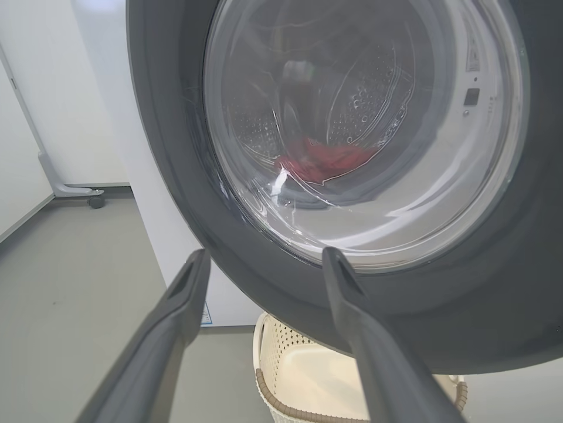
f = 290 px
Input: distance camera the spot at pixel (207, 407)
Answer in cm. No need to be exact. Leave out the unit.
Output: 46
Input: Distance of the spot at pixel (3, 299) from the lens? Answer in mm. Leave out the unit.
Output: 638
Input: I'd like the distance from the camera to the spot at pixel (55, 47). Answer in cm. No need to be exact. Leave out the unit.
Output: 77
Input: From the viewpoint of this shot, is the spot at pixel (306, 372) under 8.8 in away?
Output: nope
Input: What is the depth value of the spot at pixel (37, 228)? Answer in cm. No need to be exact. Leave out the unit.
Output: 88
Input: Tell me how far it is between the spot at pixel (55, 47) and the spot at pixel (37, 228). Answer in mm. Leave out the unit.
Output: 564
